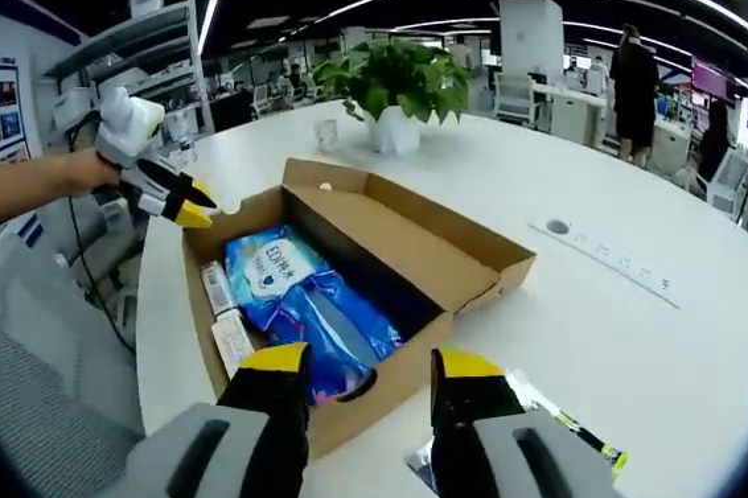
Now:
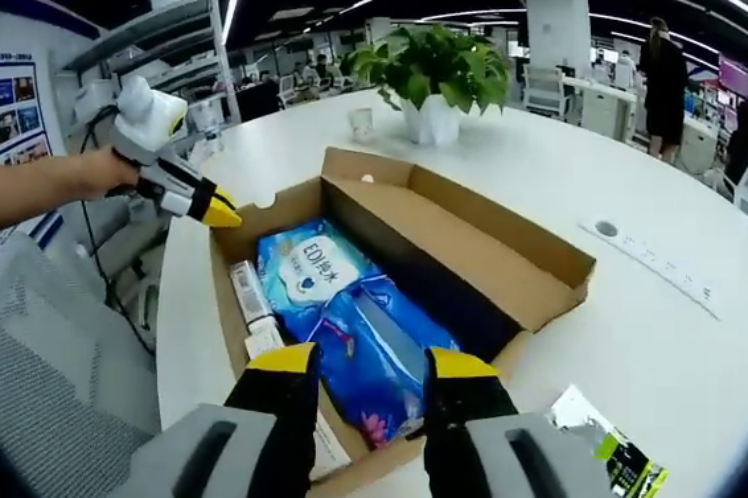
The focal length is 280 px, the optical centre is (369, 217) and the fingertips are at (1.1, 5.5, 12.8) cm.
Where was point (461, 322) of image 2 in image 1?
[398, 310]
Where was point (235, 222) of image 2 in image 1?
[206, 224]
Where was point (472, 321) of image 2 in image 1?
[407, 309]
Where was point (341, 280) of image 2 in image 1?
[297, 277]
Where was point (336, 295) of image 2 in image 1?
[290, 288]
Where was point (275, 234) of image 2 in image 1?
[241, 238]
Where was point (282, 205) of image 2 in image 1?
[247, 211]
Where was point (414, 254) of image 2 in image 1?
[358, 252]
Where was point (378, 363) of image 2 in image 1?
[322, 344]
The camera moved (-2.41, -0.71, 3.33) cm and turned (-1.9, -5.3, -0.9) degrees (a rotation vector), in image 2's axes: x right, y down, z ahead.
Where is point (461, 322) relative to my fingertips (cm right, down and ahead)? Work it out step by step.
In image 1: (398, 310)
Lens distortion: too large to triangulate
Estimated depth ≈ 18.1 cm
Right of the camera ≈ 6.5 cm
Down from the camera ≈ 7.5 cm
Offset = (right, down, depth) - fingertips = (6.5, 7.5, 18.1) - (1.1, 5.5, 12.8) = (5.4, 2.0, 5.3) cm
Between the fingers? no
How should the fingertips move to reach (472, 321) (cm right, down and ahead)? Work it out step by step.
In image 1: (407, 309)
Lens distortion: too large to triangulate
Estimated depth ≈ 17.2 cm
Right of the camera ≈ 7.0 cm
Down from the camera ≈ 7.1 cm
Offset = (right, down, depth) - fingertips = (7.0, 7.1, 17.2) - (1.1, 5.5, 12.8) = (5.9, 1.6, 4.4) cm
Between the fingers? no
